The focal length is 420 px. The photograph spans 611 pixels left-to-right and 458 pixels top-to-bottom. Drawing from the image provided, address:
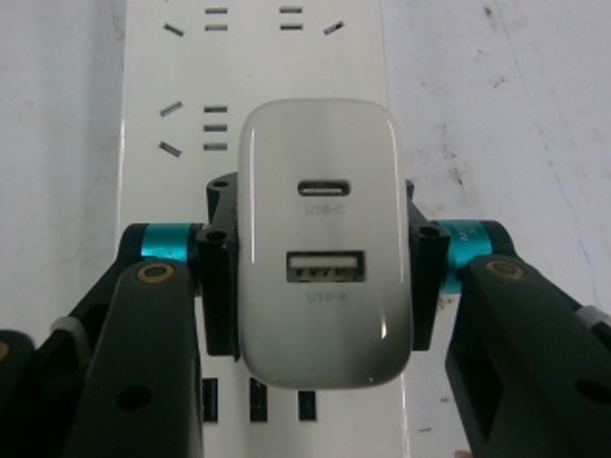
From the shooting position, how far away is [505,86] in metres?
0.175

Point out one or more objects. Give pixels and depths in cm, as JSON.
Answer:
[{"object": "white charger", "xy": [323, 245], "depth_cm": 8.4}]

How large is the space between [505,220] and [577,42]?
8.5 centimetres

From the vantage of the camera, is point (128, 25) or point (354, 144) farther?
point (128, 25)

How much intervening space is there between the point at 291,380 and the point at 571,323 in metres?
0.049

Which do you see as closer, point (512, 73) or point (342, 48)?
point (342, 48)

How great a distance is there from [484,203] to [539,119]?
0.143 ft

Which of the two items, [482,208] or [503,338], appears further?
[482,208]

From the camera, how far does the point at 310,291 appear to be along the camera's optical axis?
8.3cm

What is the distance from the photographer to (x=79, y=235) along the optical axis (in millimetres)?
149

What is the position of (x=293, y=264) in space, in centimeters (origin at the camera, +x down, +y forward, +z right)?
(0.7, 8.4, -0.3)

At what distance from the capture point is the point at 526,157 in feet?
0.560

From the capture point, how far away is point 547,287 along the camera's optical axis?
2.92 inches

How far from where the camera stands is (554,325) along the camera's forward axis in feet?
0.213

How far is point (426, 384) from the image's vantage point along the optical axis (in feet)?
0.500

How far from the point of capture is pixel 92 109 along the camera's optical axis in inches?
6.22

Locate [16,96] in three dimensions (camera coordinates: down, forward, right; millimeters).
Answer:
(-53, 156, -116)

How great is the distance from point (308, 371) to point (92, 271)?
0.339 ft
